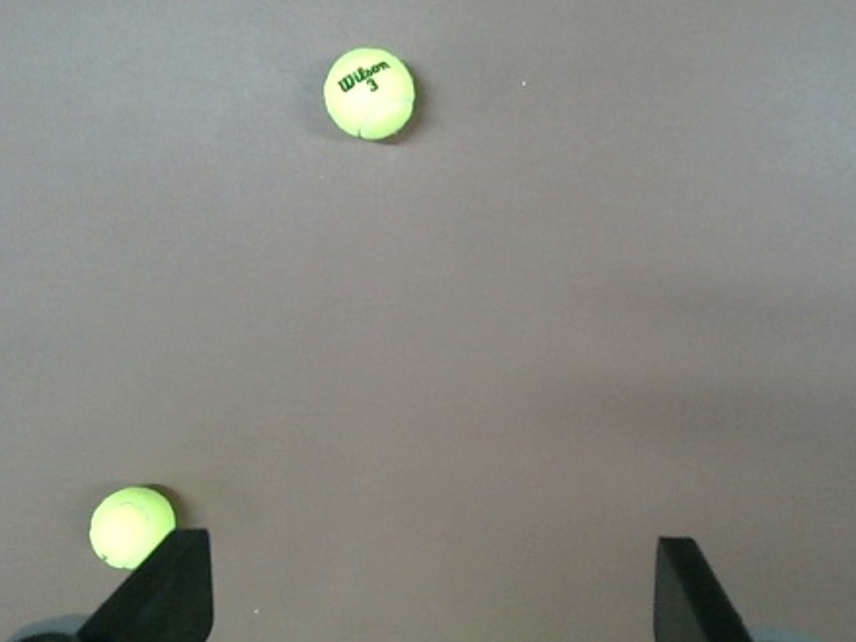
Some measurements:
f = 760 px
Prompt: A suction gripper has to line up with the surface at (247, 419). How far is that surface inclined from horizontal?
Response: ~0°

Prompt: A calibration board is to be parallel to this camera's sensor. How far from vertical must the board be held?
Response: ~78°

